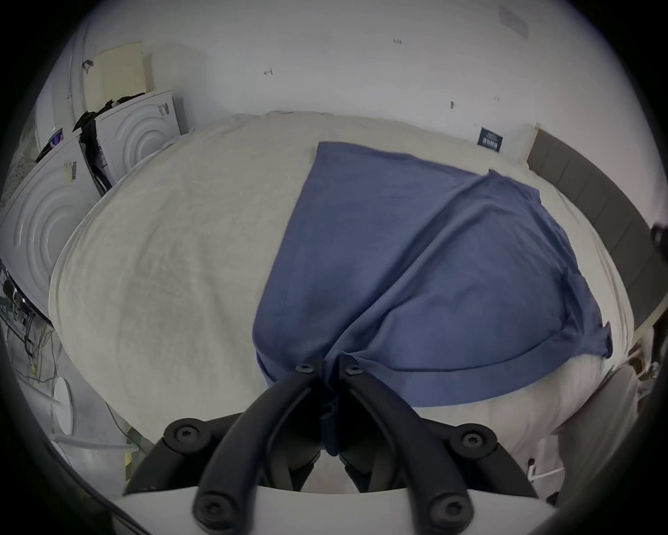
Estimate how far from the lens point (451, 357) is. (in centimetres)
Its depth is about 13.2 cm.
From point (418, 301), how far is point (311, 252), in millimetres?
That's roughly 109 mm.
